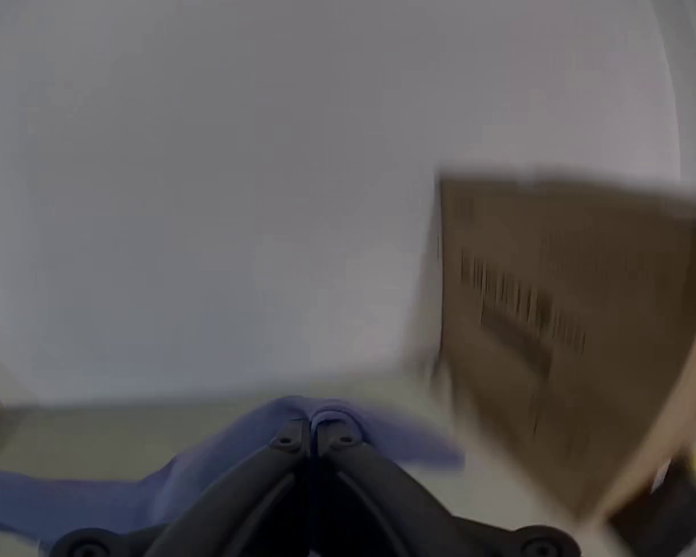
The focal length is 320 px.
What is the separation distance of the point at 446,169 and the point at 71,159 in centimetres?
87.9

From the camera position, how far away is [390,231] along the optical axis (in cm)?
73.5

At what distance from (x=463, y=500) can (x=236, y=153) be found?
0.78m

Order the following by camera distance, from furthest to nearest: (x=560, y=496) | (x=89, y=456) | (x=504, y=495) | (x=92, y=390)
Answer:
(x=92, y=390), (x=89, y=456), (x=504, y=495), (x=560, y=496)

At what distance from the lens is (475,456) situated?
0.52 m

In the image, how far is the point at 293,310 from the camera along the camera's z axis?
2.450 feet

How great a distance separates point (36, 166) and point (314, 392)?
903 millimetres

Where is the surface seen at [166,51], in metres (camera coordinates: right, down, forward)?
(-0.371, -0.498, 0.509)

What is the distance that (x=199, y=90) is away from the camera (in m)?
0.56

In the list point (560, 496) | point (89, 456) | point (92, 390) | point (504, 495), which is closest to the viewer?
point (560, 496)

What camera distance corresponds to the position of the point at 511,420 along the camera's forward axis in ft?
1.74

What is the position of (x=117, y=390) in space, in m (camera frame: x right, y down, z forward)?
(-0.645, 0.318, 0.717)

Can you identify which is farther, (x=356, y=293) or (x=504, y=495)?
(x=356, y=293)

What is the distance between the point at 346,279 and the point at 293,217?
18.8 centimetres

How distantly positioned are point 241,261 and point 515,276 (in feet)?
1.81

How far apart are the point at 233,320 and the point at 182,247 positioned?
0.21m

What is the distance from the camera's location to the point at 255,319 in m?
0.73

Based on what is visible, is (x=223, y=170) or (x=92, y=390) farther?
(x=92, y=390)

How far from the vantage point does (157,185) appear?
594 mm

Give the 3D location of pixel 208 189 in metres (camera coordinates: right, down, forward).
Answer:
(-0.290, -0.191, 0.623)

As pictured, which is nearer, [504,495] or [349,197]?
[504,495]

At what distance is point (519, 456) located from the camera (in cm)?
49.4

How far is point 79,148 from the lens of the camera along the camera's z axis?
519 mm
